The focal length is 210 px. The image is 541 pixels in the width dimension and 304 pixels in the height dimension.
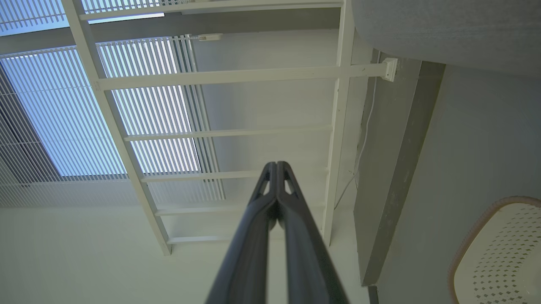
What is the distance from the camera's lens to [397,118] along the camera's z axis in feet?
2.14

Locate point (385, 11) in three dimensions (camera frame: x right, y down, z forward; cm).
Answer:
(14.7, -17.9, 25.8)

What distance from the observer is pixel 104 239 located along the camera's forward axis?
1189mm

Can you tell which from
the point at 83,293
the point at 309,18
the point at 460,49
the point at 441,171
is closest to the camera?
the point at 460,49

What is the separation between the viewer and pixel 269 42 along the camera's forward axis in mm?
845

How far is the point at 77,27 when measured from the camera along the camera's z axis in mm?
601

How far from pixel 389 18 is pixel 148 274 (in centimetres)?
144.5

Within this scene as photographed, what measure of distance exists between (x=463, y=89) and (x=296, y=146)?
2.232 feet

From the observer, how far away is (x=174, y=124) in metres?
0.94

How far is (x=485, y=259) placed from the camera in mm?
364

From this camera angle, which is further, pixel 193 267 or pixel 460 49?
pixel 193 267

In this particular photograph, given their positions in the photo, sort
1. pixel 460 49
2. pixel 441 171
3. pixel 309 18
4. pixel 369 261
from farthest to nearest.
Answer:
pixel 369 261, pixel 309 18, pixel 441 171, pixel 460 49

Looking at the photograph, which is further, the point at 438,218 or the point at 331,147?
the point at 331,147

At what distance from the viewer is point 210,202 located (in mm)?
1174

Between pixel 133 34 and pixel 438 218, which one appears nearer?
pixel 438 218

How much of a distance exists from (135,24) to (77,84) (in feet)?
1.59

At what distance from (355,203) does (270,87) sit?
71.0 cm

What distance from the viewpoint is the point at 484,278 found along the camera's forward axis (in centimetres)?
37.6

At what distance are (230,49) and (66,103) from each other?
88.9 centimetres

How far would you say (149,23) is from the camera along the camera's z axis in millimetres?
757

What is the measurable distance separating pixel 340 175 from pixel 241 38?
2.650ft

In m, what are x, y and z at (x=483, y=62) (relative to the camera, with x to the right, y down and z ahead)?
(0.186, -0.078, 0.171)

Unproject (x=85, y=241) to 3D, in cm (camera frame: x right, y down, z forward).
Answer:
(-109.8, 53.5, 118.6)
